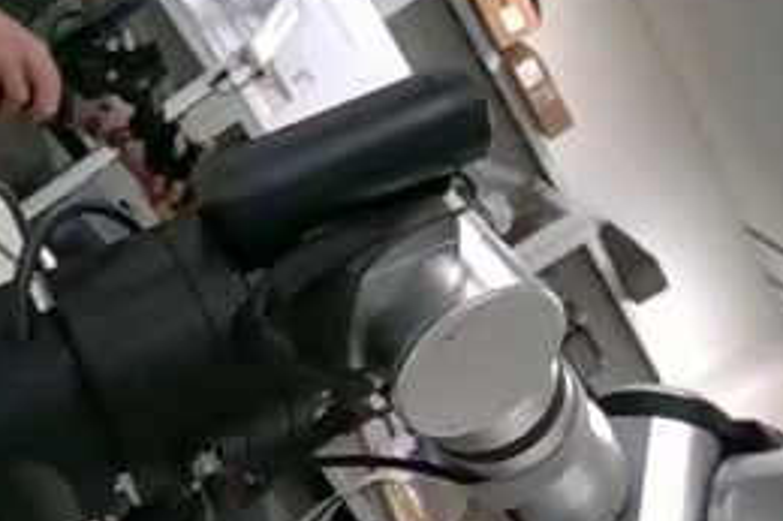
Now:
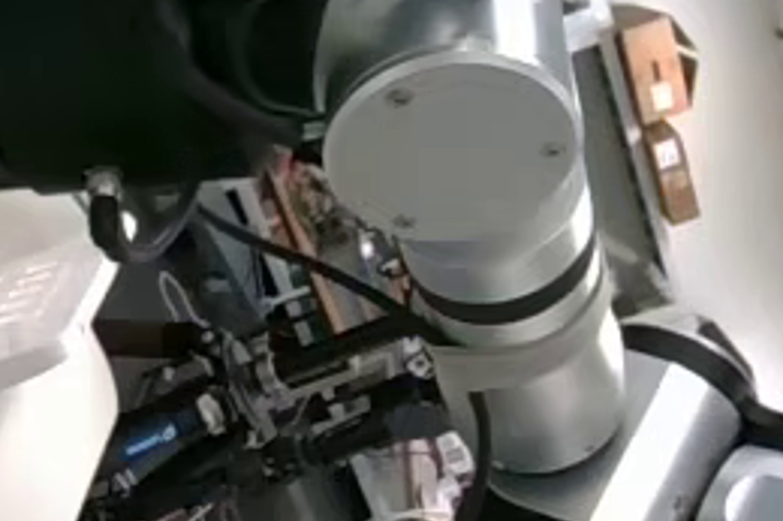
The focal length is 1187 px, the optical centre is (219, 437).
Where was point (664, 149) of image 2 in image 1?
[525, 68]
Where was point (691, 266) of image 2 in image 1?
[576, 173]
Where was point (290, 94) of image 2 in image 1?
moved
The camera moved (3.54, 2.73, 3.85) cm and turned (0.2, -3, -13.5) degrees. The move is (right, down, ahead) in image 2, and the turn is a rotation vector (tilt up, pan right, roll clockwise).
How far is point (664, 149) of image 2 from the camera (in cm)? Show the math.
In image 1: (525, 68)
Lens distortion: small
With the camera's turn undone = (525, 68) rotated by (-0.2, 3, 13.5) degrees = (670, 157)
Disparity in y = 157 - 149 = 8 px, too small to triangulate
Depth by eye ≈ 533.1 cm
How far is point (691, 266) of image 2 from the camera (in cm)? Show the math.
In image 1: (576, 173)
Lens distortion: small
With the camera's turn undone = (576, 173) rotated by (-0.2, 3, 13.5) degrees = (697, 272)
Disparity in x = 697 - 691 = 6 px, too small to triangulate
Depth by eye ≈ 562.6 cm
